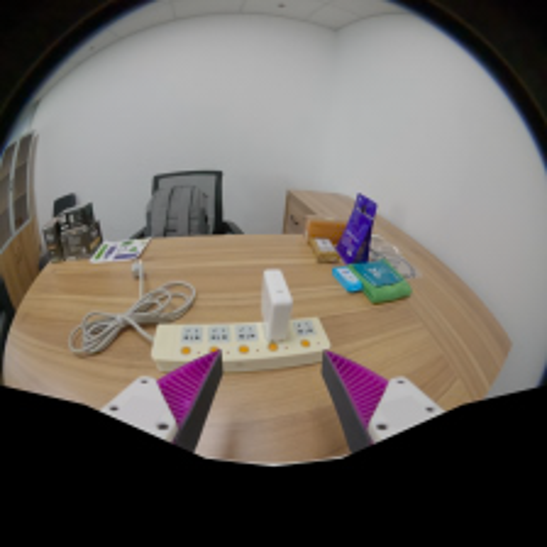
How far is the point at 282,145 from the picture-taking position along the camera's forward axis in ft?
4.856

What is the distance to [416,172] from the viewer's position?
2.679 ft

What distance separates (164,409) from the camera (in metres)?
0.071

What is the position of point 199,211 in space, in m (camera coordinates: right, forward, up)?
(-0.376, 1.001, 0.310)

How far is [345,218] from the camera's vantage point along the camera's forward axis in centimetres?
95.4

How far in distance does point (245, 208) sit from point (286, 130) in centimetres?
74.2

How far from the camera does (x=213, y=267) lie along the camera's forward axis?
1.671 feet

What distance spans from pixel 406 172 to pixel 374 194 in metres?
0.292

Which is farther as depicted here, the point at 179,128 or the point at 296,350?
the point at 179,128

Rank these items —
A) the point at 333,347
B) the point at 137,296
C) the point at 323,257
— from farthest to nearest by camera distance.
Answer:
1. the point at 323,257
2. the point at 137,296
3. the point at 333,347

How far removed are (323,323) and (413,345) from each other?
20.0 cm

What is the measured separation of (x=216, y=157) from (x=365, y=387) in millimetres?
1692

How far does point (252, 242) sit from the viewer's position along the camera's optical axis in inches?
25.17

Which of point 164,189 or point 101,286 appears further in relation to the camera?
point 164,189

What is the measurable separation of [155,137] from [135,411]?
176.4 centimetres

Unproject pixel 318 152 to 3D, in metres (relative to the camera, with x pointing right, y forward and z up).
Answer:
(0.378, 1.573, 1.014)

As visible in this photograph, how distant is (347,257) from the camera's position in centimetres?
57.8

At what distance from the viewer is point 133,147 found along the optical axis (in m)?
1.152

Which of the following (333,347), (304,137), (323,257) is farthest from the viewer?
(304,137)

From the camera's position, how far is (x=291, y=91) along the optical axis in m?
1.214

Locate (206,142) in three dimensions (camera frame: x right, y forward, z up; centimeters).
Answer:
(-50.6, 132.9, 97.4)

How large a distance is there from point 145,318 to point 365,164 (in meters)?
1.436

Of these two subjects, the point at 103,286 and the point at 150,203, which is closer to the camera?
the point at 103,286
